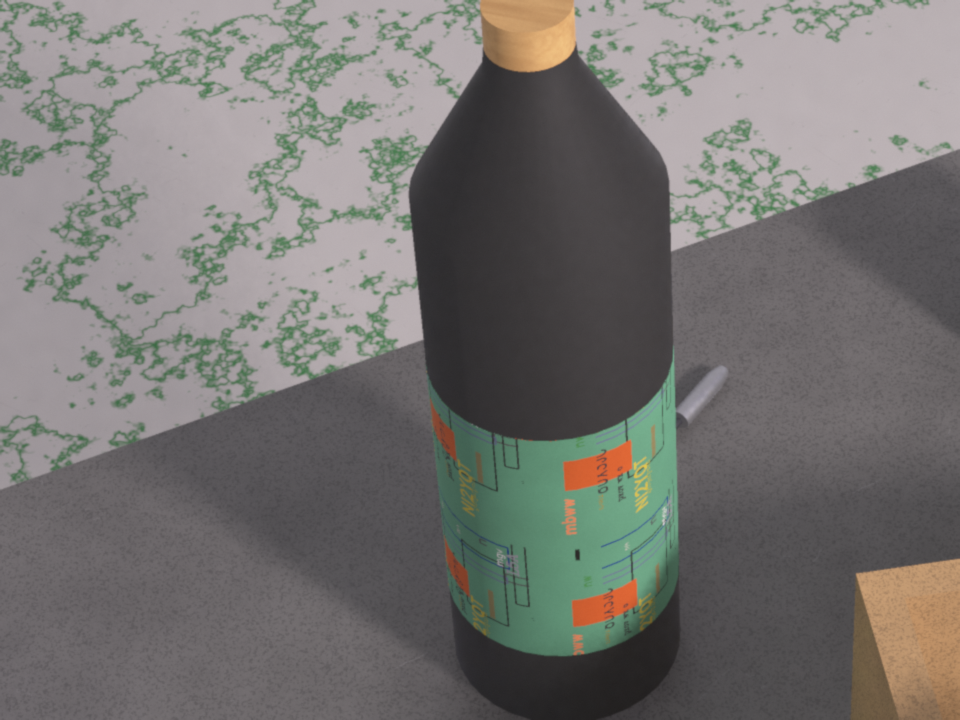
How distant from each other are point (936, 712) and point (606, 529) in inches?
5.78

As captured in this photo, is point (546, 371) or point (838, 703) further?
point (838, 703)

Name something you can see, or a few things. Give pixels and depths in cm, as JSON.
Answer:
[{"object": "bottle", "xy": [550, 376], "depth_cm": 104.1}]

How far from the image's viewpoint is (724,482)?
1255 mm

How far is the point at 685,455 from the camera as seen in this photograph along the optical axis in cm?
126.7

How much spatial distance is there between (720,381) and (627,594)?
0.181m

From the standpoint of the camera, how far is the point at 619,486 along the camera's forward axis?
108.8cm

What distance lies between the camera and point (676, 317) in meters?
1.325

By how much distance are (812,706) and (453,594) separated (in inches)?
5.62

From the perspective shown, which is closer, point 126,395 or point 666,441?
point 666,441

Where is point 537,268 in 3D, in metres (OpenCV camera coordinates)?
(0.019, -0.030, 1.007)

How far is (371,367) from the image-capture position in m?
1.314

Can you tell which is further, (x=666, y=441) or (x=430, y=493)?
(x=430, y=493)

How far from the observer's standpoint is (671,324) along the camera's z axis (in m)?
1.074

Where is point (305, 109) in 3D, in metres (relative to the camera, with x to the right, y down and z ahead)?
(-0.149, -0.213, 2.630)

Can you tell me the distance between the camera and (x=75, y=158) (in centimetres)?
260.3

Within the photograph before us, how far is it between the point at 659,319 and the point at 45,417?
139.0 cm

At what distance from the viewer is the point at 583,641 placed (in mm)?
1138
